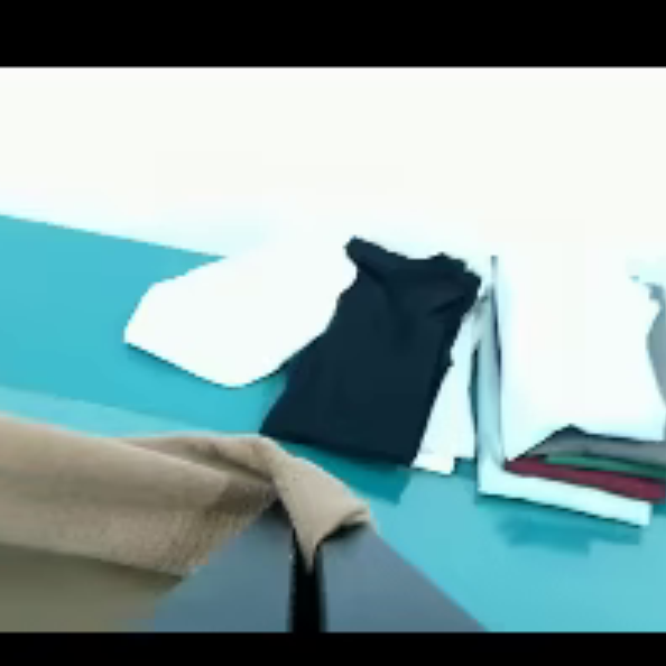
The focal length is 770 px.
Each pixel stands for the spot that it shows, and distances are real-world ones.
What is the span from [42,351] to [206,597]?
0.88m

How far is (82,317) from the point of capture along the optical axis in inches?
38.62

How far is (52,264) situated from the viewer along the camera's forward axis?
1.06 metres

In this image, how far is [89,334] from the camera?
3.148 ft

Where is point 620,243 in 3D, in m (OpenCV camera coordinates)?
(0.406, -0.125, 1.149)

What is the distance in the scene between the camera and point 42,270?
41.05 inches

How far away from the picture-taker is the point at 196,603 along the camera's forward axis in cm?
10.9

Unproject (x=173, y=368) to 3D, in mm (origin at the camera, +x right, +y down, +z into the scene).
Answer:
(-196, 43, 932)

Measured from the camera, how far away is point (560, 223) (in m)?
1.13

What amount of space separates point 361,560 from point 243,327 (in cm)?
88.0

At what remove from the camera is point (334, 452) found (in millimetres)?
871

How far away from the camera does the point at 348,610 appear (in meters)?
0.11

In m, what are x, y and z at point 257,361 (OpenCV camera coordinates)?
(-0.094, 0.035, 0.954)

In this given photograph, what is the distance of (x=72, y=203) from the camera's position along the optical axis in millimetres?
1154
